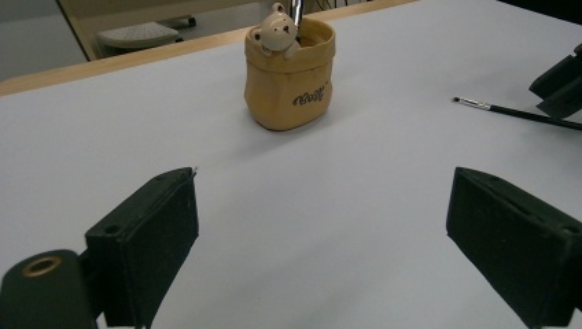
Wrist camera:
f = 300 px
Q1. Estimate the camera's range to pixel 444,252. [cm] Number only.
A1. 19.2

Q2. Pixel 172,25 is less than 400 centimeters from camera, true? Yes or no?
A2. yes

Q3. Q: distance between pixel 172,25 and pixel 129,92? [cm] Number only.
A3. 200.2

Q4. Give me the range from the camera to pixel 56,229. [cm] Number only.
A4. 20.6

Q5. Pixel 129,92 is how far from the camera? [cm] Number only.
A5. 33.2

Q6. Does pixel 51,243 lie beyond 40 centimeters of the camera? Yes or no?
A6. no

